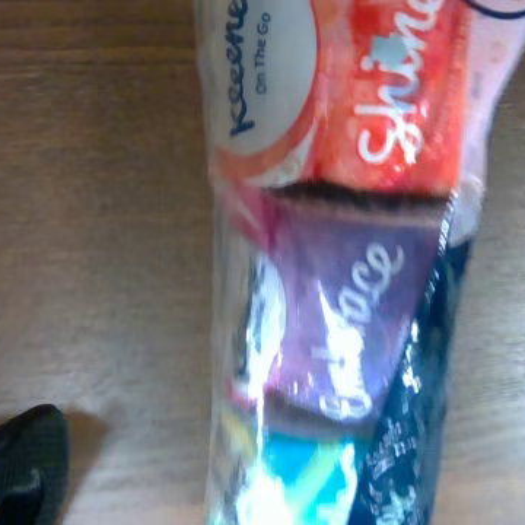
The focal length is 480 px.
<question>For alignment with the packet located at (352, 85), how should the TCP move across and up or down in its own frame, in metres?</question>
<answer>Move the gripper 0.004 metres to the right and 0.064 metres up.</answer>
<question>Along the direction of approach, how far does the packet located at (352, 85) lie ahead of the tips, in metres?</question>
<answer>The packet located at (352, 85) is 0.019 metres ahead.</answer>
